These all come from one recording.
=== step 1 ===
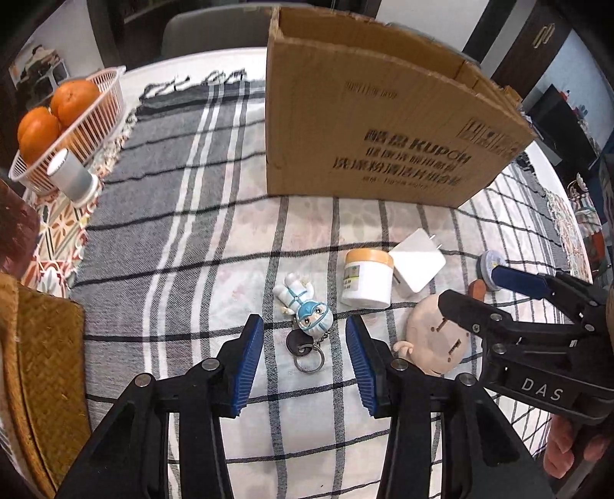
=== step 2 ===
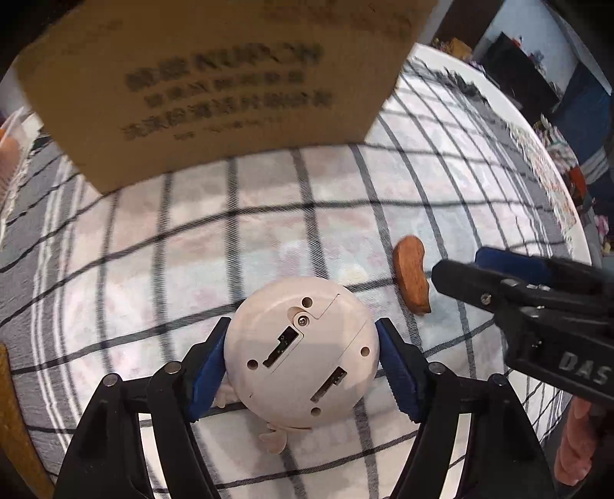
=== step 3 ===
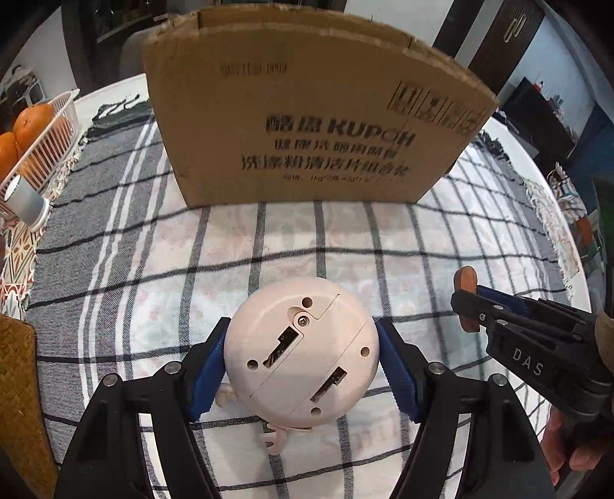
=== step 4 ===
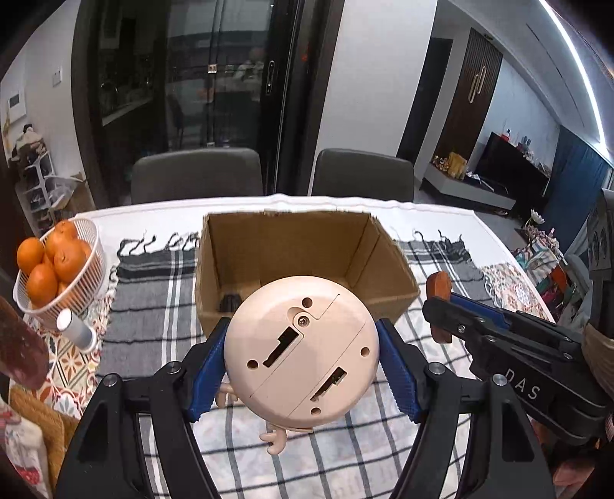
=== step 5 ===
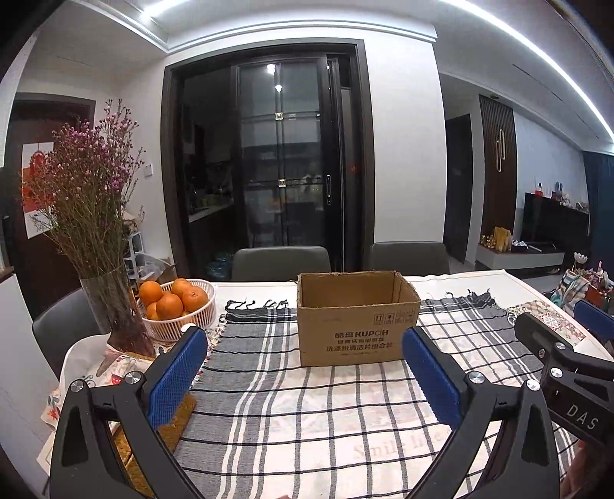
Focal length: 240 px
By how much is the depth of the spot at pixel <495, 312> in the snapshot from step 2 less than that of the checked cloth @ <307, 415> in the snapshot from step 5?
26.9 centimeters
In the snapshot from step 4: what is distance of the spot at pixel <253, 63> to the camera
roughly 95.5 centimeters
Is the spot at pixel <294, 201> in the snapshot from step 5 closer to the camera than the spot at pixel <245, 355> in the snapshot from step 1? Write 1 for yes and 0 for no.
0
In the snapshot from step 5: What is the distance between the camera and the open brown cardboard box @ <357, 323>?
roughly 40.9 centimeters
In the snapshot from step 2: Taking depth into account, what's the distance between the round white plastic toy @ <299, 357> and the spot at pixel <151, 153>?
roughly 15.5 centimeters
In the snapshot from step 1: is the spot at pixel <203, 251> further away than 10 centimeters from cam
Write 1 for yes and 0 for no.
1
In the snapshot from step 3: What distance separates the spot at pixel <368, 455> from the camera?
roughly 13.3 centimeters
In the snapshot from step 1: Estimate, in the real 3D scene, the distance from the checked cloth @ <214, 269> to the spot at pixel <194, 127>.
roughly 19.6 centimeters
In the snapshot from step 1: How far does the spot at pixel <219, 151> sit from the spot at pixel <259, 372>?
roughly 22.8 centimeters
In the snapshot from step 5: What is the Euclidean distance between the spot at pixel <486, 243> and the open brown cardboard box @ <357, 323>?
roughly 285.3 centimeters
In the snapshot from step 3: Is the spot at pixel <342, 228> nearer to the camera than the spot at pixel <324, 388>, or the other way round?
the spot at pixel <324, 388>
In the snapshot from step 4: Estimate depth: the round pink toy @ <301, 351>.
roughly 8.8 centimeters
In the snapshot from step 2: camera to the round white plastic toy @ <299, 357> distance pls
roughly 8.7 centimeters
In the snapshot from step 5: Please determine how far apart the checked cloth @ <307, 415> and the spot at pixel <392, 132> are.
roughly 166.1 centimeters
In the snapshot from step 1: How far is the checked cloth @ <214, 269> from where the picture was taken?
roughly 19.1 centimeters
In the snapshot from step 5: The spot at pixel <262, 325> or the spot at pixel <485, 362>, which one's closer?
the spot at pixel <485, 362>
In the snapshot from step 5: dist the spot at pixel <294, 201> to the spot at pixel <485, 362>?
roughly 154.6 centimeters
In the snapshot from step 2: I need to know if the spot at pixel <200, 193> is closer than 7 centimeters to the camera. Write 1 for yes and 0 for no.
0
